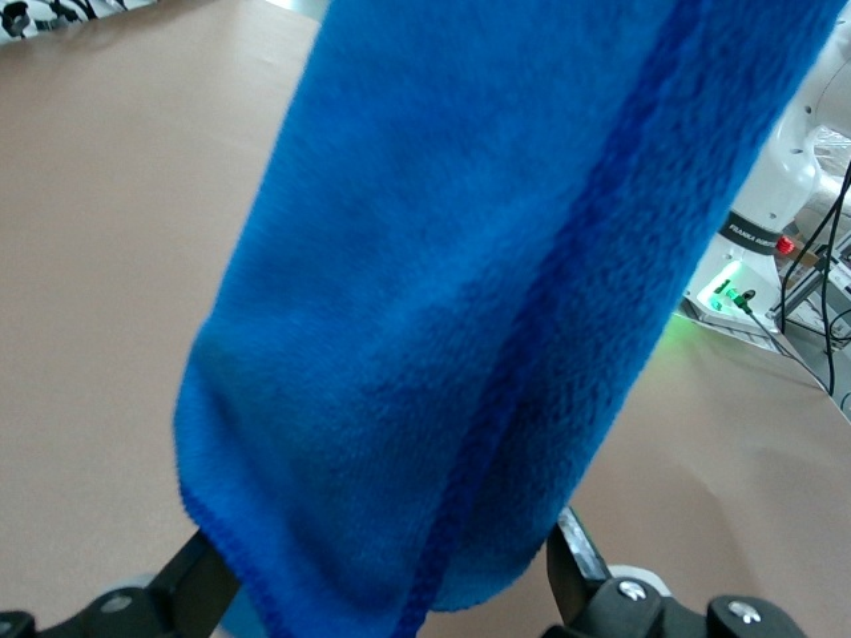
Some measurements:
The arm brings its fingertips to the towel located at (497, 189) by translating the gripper 2.5 cm to the right, 9.5 cm up and 4.9 cm back.
